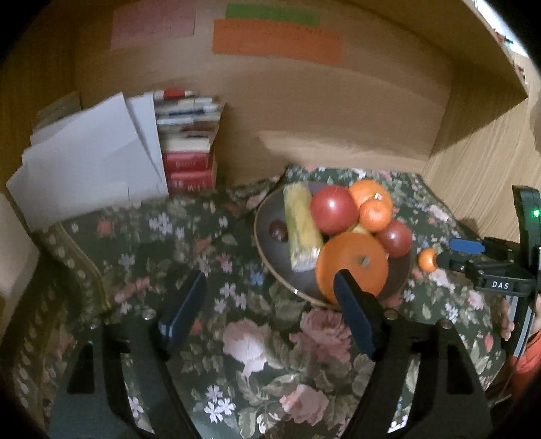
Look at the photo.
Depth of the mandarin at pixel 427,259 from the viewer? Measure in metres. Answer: ~0.205m.
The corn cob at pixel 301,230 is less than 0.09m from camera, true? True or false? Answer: False.
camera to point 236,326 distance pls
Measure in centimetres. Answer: ~15.5cm.
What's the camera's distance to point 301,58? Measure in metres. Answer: ~0.255m.
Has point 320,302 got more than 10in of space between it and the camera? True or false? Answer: False.
